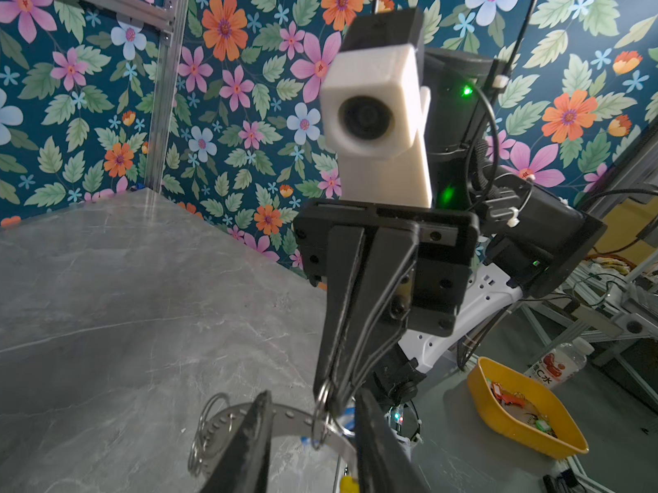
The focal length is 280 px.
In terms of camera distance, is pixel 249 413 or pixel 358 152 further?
pixel 358 152

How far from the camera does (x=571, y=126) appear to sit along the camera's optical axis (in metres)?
0.58

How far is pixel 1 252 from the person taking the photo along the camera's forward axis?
44.4 cm

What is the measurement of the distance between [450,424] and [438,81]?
63.8 cm

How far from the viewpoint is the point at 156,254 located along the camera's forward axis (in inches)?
23.55

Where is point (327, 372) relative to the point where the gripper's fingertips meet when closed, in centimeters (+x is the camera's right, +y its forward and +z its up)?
(0.4, 2.0, 0.3)

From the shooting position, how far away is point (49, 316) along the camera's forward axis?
0.40m

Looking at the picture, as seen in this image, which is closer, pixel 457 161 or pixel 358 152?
pixel 358 152

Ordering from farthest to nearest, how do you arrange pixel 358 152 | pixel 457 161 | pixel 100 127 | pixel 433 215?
1. pixel 100 127
2. pixel 457 161
3. pixel 433 215
4. pixel 358 152

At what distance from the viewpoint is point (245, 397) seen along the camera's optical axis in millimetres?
446

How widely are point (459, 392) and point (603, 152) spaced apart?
0.57m

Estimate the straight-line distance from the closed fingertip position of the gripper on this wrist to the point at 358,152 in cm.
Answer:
10.0

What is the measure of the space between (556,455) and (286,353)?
634mm

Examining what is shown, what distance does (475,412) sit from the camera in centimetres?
64.9

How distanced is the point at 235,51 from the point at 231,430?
753mm

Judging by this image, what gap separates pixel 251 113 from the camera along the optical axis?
0.70 meters

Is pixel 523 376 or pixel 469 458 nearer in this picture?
pixel 469 458

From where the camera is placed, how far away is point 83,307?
0.44 m

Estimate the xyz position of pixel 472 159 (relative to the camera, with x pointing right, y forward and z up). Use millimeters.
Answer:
(110, 220, 63)

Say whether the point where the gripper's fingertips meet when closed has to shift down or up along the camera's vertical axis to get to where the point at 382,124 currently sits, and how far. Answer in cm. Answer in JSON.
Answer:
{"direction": "up", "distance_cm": 9.8}

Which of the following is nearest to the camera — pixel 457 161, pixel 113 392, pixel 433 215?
pixel 433 215

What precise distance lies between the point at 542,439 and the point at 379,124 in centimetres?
78.7

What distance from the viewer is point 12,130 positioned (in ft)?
1.51

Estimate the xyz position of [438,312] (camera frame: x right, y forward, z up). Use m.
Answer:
(0.064, 0.166, -0.037)

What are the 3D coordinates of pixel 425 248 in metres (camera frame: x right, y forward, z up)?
(0.056, 0.164, -0.001)

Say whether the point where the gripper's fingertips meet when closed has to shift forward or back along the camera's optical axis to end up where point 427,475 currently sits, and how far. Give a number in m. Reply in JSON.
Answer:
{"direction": "back", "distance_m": 0.033}

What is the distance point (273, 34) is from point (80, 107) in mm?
435
